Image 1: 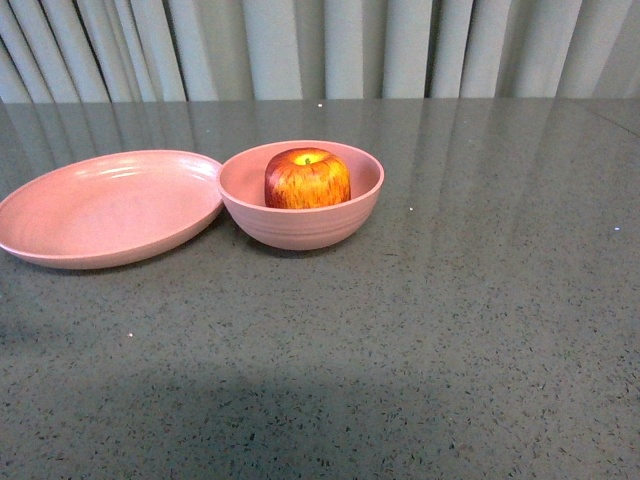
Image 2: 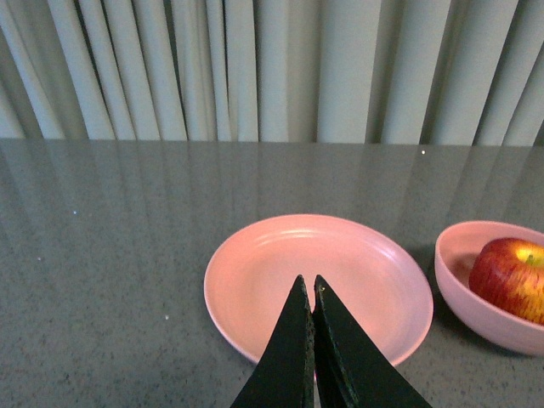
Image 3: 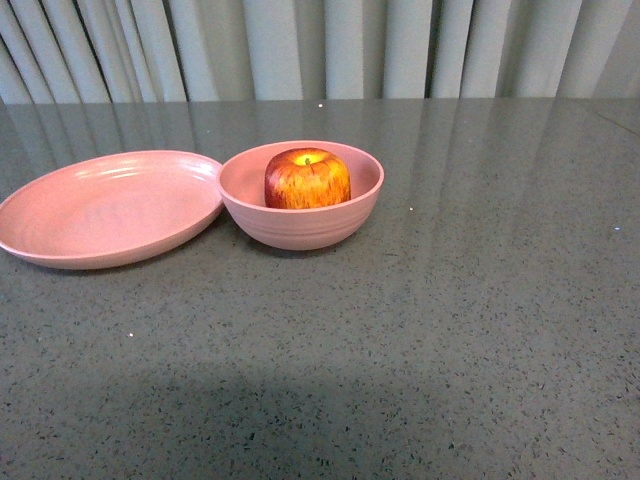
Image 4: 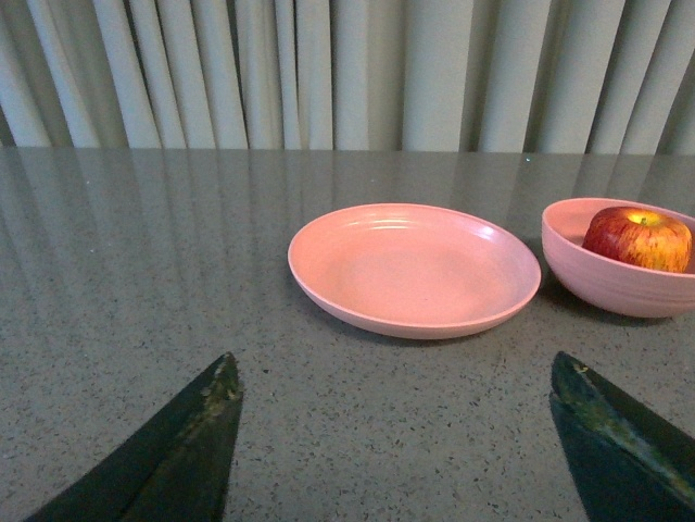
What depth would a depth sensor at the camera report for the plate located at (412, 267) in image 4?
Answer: 37.2 cm
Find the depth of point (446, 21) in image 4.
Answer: 61.3 cm
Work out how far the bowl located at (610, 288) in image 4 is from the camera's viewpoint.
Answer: 29.0 cm
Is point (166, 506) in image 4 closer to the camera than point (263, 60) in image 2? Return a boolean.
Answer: True
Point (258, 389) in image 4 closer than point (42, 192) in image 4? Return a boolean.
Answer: True
